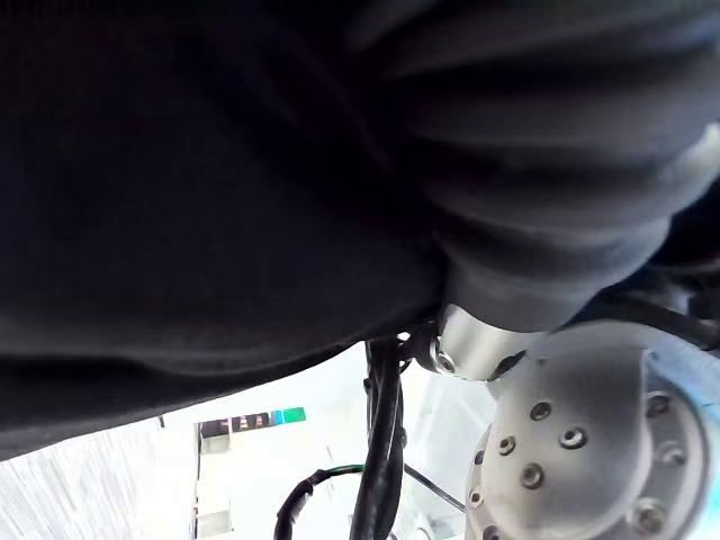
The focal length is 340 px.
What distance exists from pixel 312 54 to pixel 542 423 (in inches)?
5.11

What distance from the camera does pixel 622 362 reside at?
119 mm

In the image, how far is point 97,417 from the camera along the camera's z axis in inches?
3.27

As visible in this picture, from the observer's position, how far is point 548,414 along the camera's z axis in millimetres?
120

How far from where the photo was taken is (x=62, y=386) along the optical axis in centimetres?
7.6

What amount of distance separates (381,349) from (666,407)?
0.103 meters

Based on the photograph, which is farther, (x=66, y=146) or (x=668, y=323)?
(x=668, y=323)

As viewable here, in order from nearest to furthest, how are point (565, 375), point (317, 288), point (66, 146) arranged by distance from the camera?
point (66, 146)
point (317, 288)
point (565, 375)

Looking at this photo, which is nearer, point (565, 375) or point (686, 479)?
point (686, 479)

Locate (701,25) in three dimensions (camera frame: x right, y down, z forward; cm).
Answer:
(4.2, -3.2, 4.1)

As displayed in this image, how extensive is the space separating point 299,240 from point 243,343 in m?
0.031

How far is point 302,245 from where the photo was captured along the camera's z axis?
0.086 metres

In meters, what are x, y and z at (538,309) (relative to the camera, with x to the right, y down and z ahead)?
(0.042, 0.007, 0.083)

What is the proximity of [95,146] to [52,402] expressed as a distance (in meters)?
0.057

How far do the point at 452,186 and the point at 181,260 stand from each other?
0.203ft

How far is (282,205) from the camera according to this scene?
80 millimetres

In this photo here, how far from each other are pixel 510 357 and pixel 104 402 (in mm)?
122

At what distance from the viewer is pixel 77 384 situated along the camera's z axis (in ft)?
0.256

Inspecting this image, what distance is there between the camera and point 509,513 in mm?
115

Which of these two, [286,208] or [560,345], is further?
[560,345]

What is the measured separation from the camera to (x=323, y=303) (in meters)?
0.092

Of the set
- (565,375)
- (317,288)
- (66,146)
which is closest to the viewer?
(66,146)

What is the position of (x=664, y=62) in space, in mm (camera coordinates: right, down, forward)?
(48, -36, 54)
